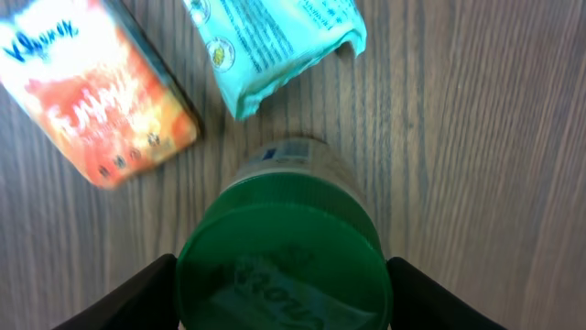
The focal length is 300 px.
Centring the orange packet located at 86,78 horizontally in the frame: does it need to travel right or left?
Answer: right
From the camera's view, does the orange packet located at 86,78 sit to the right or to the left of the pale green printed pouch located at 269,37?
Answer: left
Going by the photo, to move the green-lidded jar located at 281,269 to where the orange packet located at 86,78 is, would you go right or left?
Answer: left
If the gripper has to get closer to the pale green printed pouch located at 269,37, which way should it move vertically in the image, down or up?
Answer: up
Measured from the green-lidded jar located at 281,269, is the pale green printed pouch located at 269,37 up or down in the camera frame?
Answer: up
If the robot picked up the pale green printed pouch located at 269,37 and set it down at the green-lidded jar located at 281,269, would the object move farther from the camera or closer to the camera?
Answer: closer
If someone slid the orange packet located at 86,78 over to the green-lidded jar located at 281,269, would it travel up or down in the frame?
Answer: down
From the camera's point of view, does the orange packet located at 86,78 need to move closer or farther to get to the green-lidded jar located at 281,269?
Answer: closer
